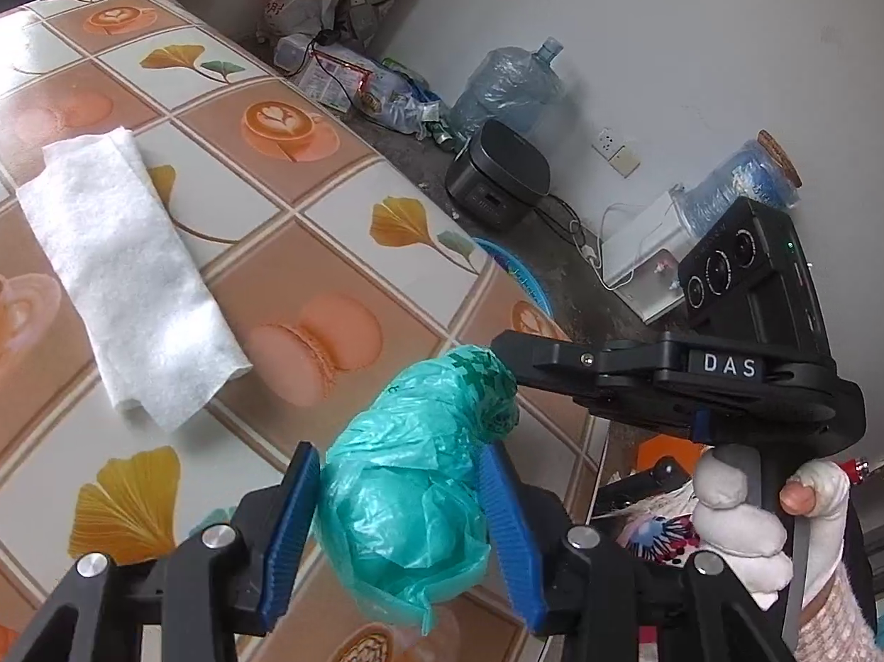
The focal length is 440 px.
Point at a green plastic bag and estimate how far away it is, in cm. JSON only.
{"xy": [399, 521], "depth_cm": 10.0}
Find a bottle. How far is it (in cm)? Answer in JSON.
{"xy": [514, 82], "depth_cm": 105.9}
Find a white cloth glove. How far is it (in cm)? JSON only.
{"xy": [738, 530], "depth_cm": 13.0}
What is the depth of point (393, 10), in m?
1.21
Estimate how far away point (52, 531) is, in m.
0.10
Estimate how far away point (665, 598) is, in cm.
6.2
